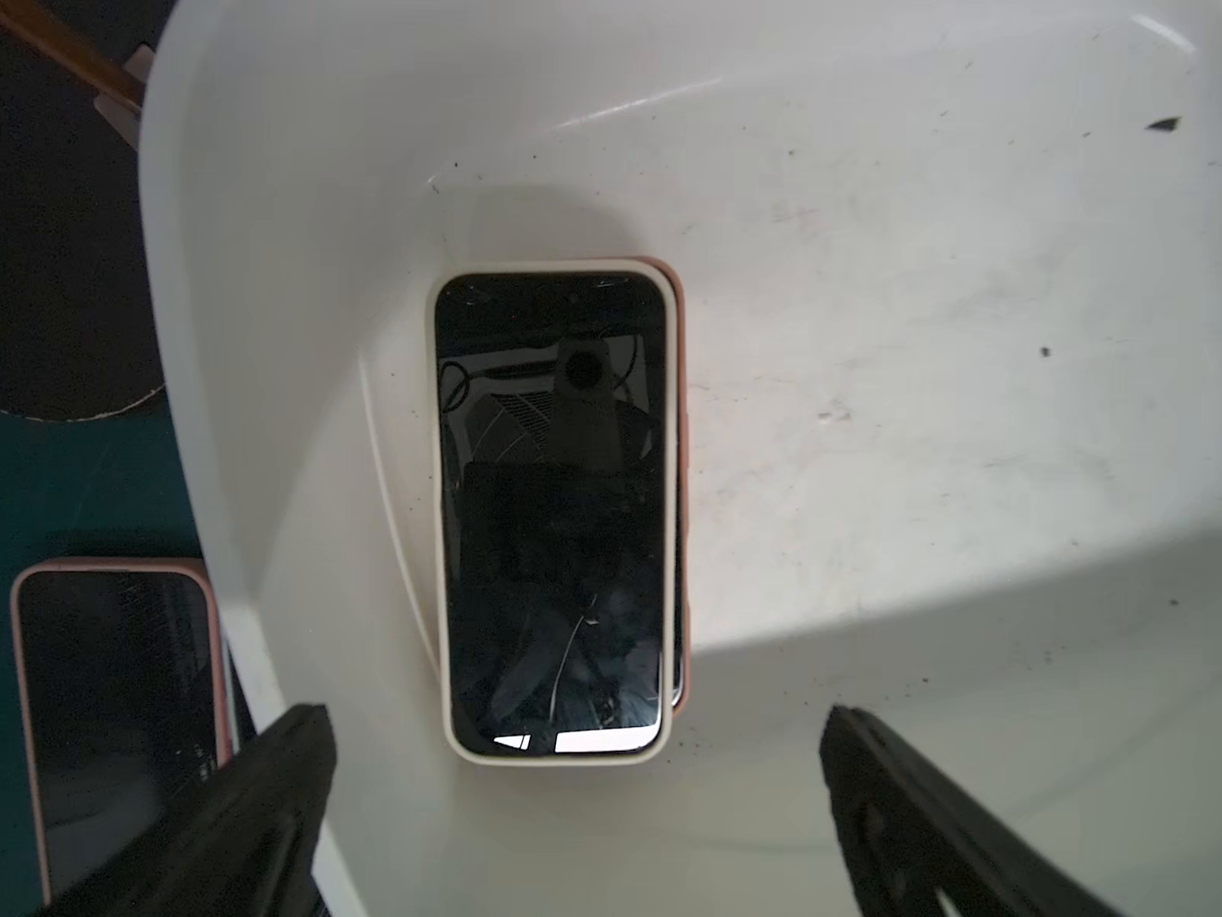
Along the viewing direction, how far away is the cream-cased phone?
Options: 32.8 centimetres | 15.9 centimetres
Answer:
15.9 centimetres
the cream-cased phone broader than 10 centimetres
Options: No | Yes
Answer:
No
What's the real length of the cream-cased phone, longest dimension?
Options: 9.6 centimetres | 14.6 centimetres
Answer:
14.6 centimetres
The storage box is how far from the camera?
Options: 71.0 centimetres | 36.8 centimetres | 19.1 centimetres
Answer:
19.1 centimetres
